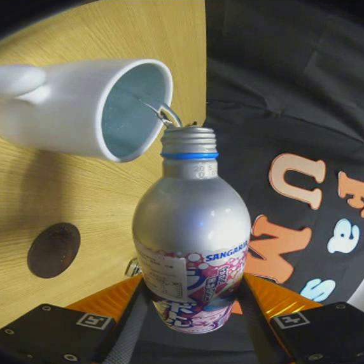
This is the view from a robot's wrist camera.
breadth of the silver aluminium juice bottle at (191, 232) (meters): 0.062
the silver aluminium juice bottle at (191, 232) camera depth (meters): 0.092
